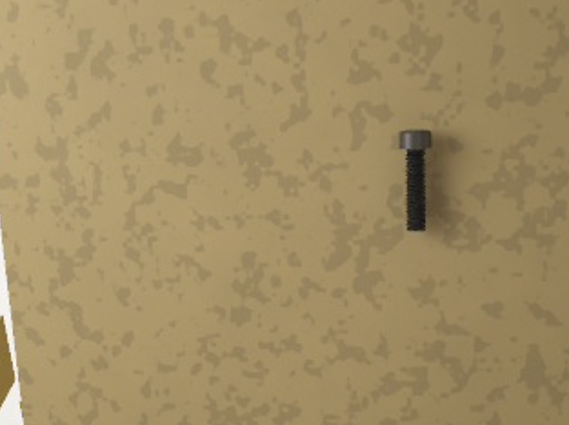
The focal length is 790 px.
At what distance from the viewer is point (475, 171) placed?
1.014ft

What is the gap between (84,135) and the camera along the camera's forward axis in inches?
13.41

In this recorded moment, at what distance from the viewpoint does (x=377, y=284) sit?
324 millimetres

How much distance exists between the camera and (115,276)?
348 millimetres

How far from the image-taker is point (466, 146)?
30.8 centimetres

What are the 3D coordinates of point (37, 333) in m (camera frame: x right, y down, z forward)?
(-0.112, 0.055, 0.360)

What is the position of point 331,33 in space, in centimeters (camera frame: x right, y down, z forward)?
(1.9, -7.0, 31.3)

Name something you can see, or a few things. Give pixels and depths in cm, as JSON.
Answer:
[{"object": "bolt", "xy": [415, 177], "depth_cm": 30.5}]

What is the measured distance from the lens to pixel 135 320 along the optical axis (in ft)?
1.15

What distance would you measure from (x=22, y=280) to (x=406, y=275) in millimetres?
171

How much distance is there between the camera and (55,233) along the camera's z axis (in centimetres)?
35.1

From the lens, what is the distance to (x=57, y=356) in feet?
1.18

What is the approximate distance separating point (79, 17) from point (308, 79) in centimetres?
9.9
